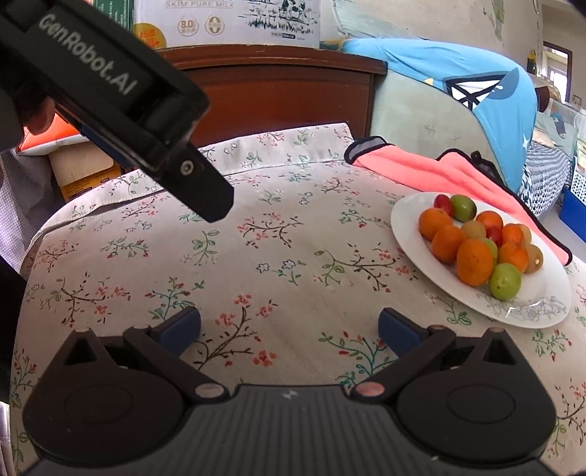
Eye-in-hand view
depth difference (the pink towel located at (421, 168) farther than the white plate located at (407, 231)): 0.109 metres
depth difference (the point at (244, 84) farther than the point at (291, 220)): 0.092 metres
depth difference (the point at (238, 25) farther than the point at (154, 252)): 0.097 metres
depth difference (the point at (449, 86) farther than the point at (302, 253)): 0.120 metres
